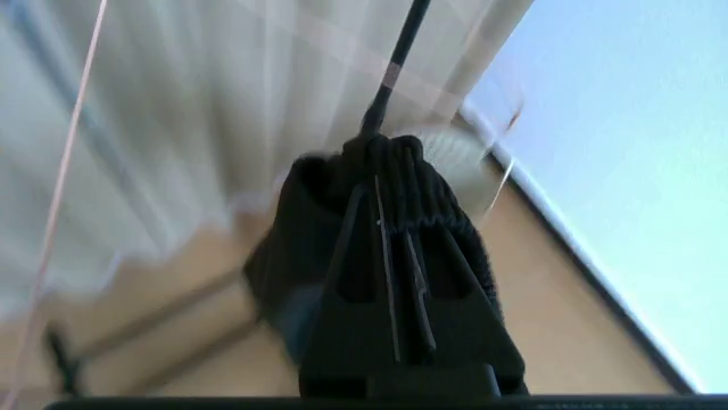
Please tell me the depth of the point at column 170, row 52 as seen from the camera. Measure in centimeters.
59.1 centimeters.
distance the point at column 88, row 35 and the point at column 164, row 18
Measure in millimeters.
109 millimeters.
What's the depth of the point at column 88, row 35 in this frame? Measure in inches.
21.1 inches.
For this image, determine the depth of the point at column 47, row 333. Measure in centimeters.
103.9 centimeters.
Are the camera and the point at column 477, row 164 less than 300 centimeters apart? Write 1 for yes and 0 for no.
1
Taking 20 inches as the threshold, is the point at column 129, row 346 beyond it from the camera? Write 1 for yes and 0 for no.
1
